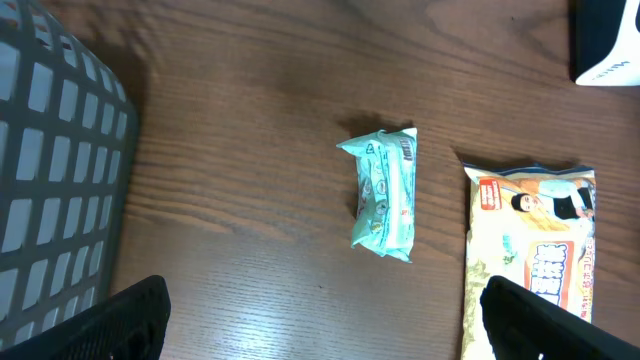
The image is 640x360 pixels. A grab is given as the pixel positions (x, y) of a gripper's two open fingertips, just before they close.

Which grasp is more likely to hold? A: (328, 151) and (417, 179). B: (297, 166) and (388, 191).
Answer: A

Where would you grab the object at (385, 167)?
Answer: [[347, 188], [419, 194]]

